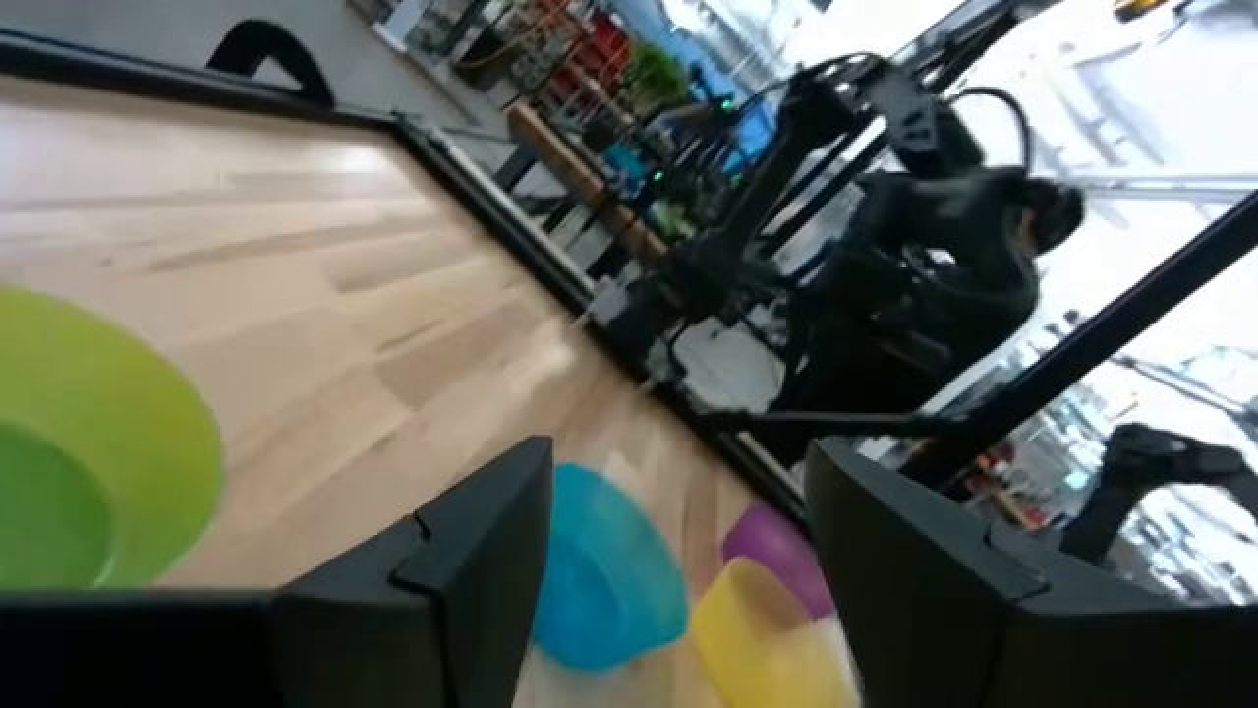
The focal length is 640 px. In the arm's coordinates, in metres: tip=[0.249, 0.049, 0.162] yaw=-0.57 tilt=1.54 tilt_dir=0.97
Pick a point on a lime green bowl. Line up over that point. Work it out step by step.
Lime green bowl: at (89, 472)
Spot straight below the gripper: below the image
Error right in the image ≈ -0.107 m
Error up in the image ≈ 0.098 m
Image right, in the arm's axes = (cos(yaw), sin(yaw)) = (cos(-0.57), sin(-0.57)) = (0.842, -0.540)
Image up, in the arm's axes = (-sin(yaw), cos(yaw)) = (0.540, 0.842)
Move = error right × image right + error up × image up = -0.107 × (0.842, -0.540) + 0.098 × (0.540, 0.842) = (-0.037, 0.140) m
Goal = tip + move = (0.249, 0.049) + (-0.037, 0.140) = (0.212, 0.189) m
Distance to move = √((-0.037)² + 0.140²) = 0.145 m
Lined up before moving (within 0.02 m)? 0.145 ≥ 0.02, so no
